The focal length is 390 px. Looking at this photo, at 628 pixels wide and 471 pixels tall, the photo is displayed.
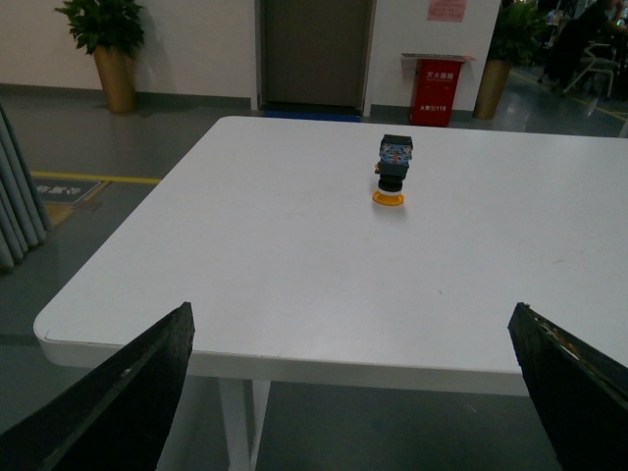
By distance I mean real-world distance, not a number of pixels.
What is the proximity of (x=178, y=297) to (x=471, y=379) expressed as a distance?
22.4 centimetres

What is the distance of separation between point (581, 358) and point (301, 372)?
0.209 m

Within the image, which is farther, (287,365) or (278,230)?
(278,230)

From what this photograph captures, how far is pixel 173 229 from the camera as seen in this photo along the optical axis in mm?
403

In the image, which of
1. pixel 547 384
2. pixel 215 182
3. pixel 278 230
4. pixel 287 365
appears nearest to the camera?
pixel 547 384

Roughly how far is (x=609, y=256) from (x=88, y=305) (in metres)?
0.489

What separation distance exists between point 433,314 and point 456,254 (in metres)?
0.104

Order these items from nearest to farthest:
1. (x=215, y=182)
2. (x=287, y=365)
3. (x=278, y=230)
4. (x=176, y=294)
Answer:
1. (x=287, y=365)
2. (x=176, y=294)
3. (x=278, y=230)
4. (x=215, y=182)

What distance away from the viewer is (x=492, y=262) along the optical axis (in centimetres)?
37.8

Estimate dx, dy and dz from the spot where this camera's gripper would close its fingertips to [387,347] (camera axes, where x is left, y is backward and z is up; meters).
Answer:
(-0.042, -0.171, -0.053)

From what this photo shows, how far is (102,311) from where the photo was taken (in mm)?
293

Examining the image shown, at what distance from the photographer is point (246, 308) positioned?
302mm

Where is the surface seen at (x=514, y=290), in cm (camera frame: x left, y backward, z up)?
(-17.5, -33.9, -4.3)

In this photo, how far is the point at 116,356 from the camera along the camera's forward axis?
0.257 feet

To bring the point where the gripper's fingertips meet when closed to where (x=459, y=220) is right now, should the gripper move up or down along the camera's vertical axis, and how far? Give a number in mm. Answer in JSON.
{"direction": "up", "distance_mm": 45}

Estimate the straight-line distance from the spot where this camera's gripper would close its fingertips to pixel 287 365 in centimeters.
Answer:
17.5

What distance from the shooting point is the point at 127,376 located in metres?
0.072

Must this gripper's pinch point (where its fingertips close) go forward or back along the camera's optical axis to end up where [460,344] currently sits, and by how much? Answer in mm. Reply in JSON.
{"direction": "forward", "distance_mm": 177}

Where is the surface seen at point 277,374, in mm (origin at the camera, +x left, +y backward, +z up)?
(25, -268, -91)

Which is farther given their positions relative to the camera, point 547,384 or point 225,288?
point 225,288

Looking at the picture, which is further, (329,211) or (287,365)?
(329,211)

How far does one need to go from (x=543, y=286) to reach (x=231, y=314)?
0.274m

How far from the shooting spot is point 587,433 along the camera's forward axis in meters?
0.076

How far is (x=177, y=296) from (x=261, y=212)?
6.40 inches

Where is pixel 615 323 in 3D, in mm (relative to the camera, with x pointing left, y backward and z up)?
(-242, -311, -66)

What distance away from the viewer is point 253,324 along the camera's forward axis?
0.941 feet

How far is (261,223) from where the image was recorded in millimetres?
422
